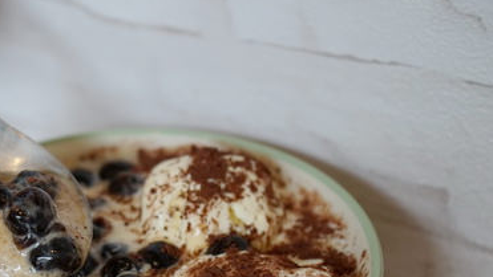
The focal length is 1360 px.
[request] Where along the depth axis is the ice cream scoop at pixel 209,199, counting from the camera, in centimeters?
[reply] Its depth is about 41.9 centimeters.
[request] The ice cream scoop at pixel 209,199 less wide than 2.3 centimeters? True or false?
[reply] False.
